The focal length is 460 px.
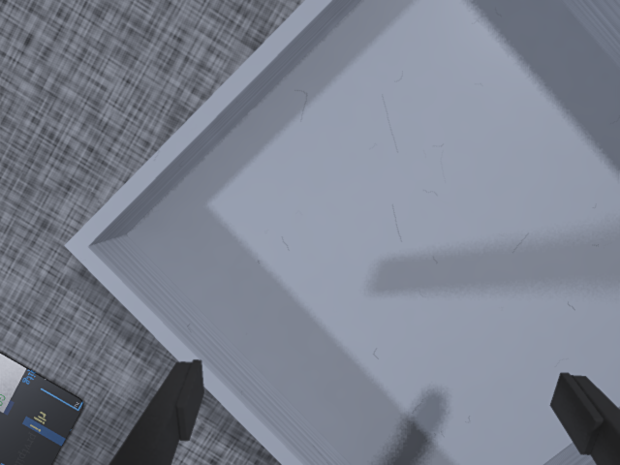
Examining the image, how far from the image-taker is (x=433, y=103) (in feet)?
0.502

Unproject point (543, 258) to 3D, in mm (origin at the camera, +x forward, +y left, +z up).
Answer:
(158, -81, -9)

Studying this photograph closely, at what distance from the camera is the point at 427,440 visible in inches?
6.68

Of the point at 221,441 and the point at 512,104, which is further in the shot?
the point at 221,441

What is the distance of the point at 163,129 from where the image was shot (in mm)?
162

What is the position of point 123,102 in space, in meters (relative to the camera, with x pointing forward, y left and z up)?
(0.161, 0.066, 0.046)

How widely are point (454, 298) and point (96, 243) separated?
0.121 meters

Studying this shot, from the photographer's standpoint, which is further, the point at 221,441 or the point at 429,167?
the point at 221,441

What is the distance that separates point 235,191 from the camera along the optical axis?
0.160m

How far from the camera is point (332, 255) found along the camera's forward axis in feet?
0.531

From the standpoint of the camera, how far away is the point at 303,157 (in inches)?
6.20

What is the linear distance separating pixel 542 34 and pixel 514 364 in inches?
4.43

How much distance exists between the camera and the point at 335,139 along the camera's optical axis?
0.512ft

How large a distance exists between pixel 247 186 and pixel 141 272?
0.150ft

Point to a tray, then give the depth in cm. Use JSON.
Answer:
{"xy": [390, 231], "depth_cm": 16.0}

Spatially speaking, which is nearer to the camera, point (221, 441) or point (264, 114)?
point (264, 114)

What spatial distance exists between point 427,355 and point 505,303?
0.033 metres

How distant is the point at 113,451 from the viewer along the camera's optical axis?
0.591 feet
